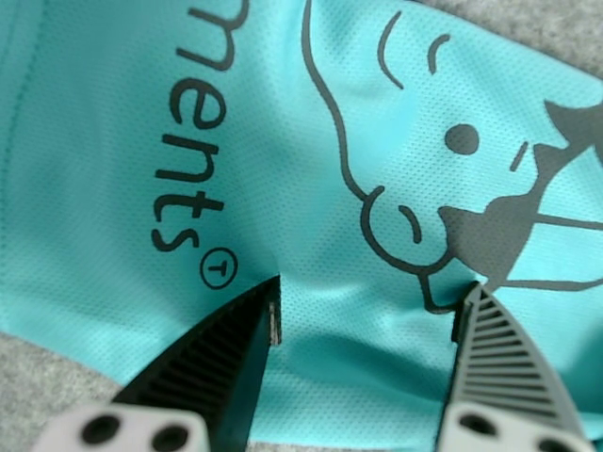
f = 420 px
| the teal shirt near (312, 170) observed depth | 4.5 inches |
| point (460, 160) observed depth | 4.6 inches |
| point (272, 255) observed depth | 4.7 inches |
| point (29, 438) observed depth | 5.7 inches |
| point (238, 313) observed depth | 4.2 inches |
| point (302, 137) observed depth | 4.4 inches |
